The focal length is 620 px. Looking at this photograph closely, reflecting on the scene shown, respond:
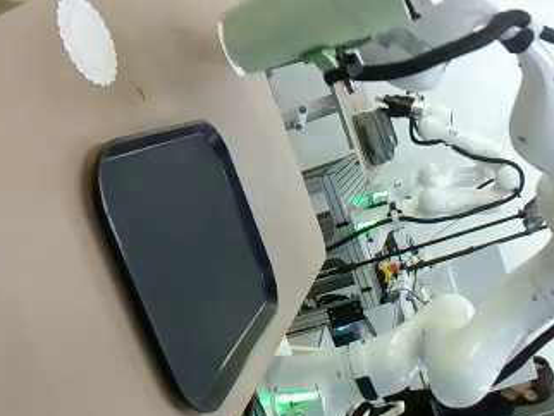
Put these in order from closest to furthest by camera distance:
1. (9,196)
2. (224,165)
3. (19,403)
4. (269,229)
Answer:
(19,403) → (9,196) → (224,165) → (269,229)

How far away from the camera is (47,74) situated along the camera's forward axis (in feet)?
1.58

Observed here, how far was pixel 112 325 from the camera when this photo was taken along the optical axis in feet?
1.52

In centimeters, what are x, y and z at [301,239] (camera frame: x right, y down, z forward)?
(4.5, 5.7, 113.2)

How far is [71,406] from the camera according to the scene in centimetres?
38.1

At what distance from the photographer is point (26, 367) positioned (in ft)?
1.16

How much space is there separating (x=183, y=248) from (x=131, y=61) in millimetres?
212

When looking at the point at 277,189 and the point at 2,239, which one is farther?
the point at 277,189

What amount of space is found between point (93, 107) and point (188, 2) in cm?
43.8

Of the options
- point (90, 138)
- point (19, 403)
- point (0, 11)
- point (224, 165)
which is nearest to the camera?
point (0, 11)

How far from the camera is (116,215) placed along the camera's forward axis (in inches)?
20.40

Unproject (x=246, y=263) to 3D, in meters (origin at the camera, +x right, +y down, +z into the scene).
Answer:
(-0.039, 0.072, 0.801)

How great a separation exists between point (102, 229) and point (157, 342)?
0.10 meters

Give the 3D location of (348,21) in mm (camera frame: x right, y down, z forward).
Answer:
(64, -170, 547)

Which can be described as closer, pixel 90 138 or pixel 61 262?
pixel 61 262

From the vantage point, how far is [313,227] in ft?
4.11

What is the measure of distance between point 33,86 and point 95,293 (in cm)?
16.7

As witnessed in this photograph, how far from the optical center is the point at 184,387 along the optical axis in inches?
21.01

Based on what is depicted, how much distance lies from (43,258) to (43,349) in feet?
0.22

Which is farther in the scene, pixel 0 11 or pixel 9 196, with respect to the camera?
pixel 9 196

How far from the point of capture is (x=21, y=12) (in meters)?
0.47

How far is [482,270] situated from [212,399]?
243.7 centimetres

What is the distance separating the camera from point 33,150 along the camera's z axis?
434 mm
